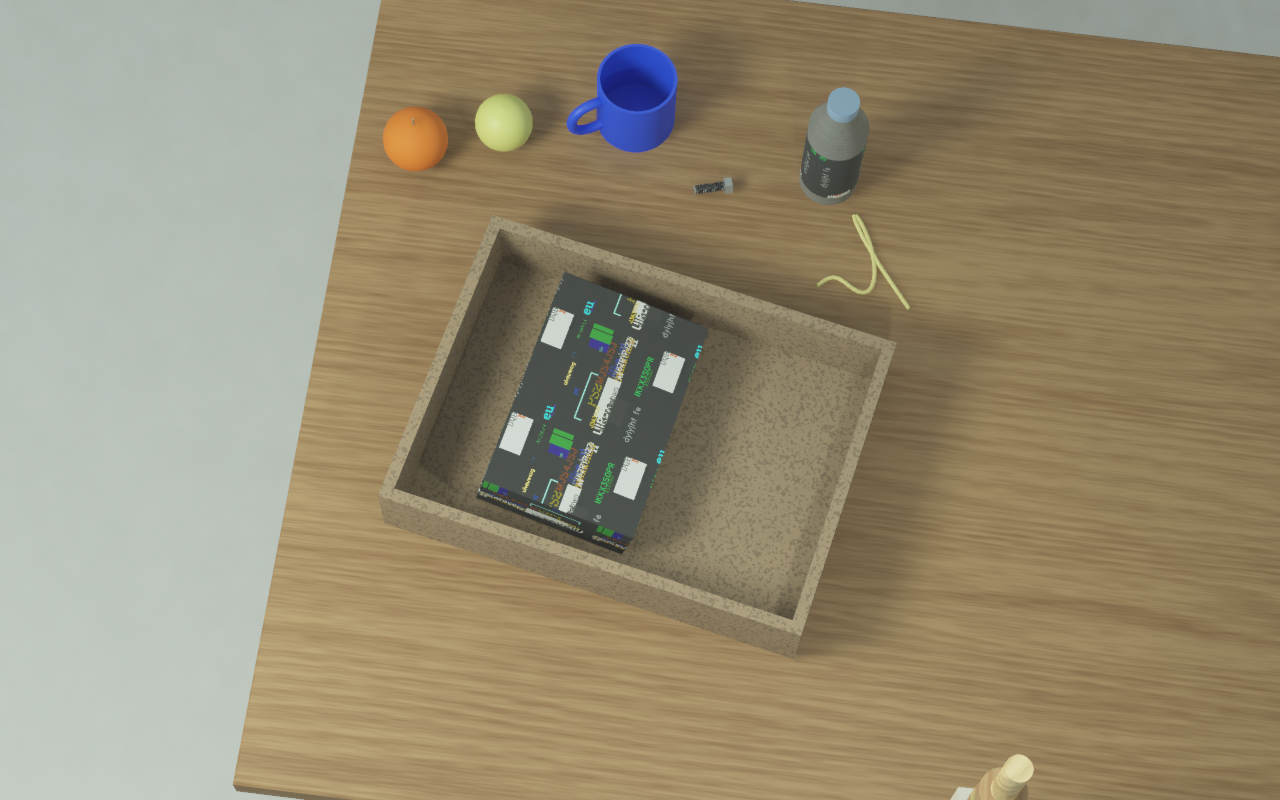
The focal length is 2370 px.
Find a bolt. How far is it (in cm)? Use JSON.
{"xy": [715, 187], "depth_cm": 233.6}
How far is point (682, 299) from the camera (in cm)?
224.9
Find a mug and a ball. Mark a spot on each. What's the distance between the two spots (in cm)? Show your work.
Mug: pixel (632, 99), depth ≈ 237.9 cm
Ball: pixel (503, 122), depth ≈ 231.0 cm
Difference in the image plane ≈ 12.9 cm
Depth difference = 237.9 - 231.0 = 6.9 cm
Straight-line distance = √(difference in the image plane² + depth difference²) = √(12.9² + 6.9²) = 14.6 cm
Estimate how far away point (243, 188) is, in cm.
324.6
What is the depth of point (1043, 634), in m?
2.18
